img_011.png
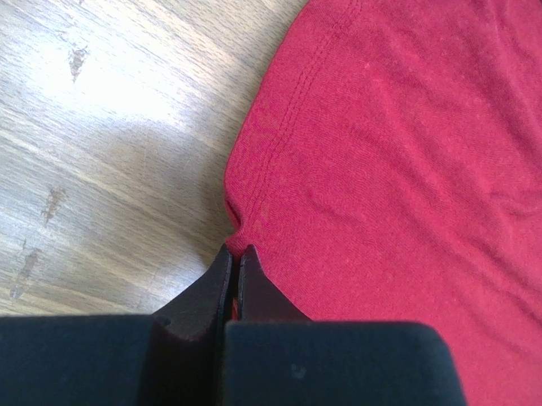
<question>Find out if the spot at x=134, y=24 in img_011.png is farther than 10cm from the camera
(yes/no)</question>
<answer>Yes</answer>
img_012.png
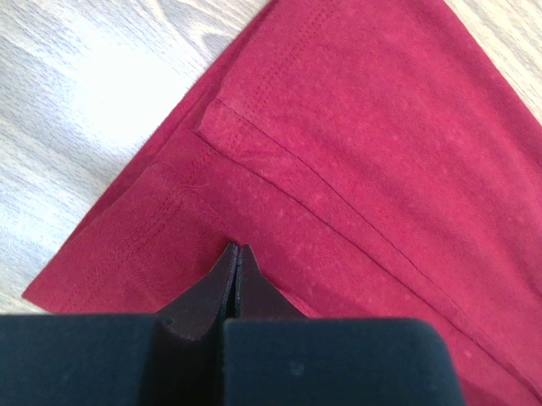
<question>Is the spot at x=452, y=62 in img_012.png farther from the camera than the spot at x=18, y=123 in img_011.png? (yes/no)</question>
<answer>Yes</answer>
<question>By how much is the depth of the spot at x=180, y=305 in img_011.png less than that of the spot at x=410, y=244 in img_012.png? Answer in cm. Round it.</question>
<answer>15cm</answer>
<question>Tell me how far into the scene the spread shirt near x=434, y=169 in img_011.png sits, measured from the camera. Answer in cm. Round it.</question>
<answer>Approx. 22cm</answer>
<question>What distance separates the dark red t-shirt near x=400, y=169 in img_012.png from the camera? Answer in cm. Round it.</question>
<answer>Approx. 22cm</answer>
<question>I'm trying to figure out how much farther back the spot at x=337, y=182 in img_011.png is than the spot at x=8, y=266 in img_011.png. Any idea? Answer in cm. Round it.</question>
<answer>Approx. 5cm</answer>
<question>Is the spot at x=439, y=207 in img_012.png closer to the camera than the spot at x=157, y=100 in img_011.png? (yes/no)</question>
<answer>No</answer>
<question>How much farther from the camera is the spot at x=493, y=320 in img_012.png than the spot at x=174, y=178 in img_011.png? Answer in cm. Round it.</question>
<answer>9cm</answer>
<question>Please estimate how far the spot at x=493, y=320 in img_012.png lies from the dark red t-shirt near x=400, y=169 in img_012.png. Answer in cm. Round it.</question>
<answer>Approx. 13cm</answer>
